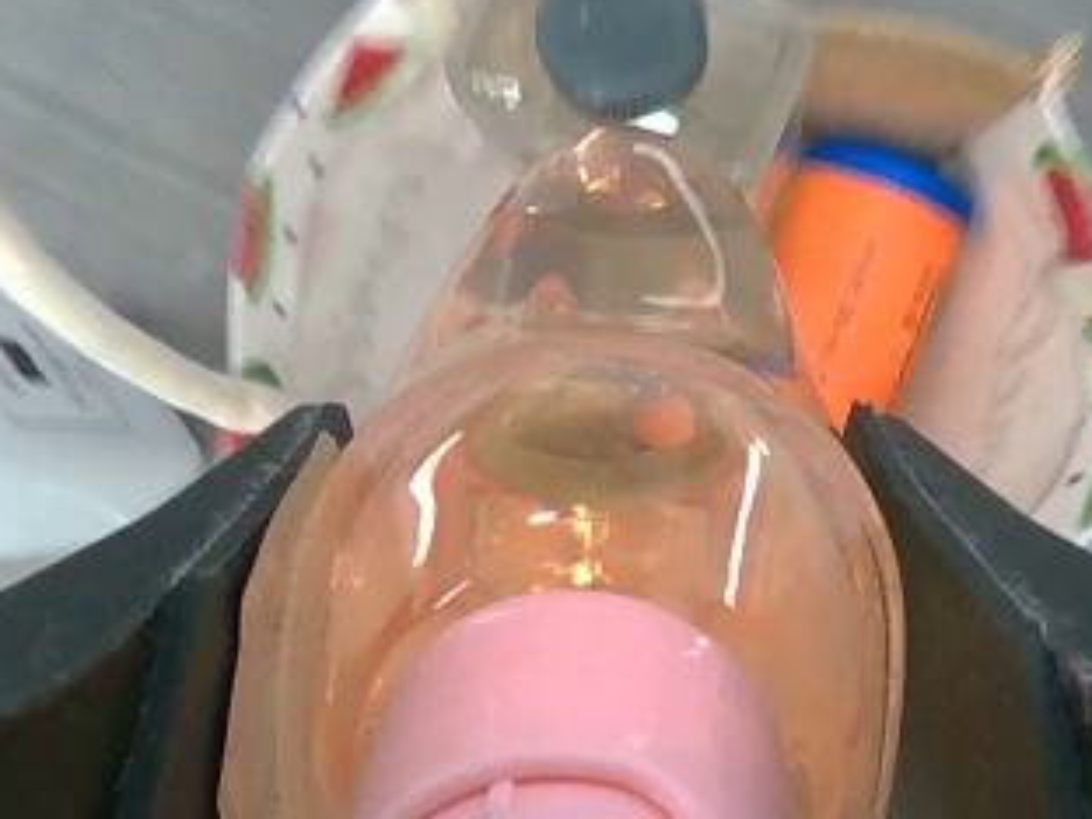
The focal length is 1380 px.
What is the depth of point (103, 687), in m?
0.079
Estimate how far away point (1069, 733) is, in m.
0.073
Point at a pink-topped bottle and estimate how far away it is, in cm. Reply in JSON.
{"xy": [582, 617], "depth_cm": 8.7}
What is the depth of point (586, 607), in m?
0.088
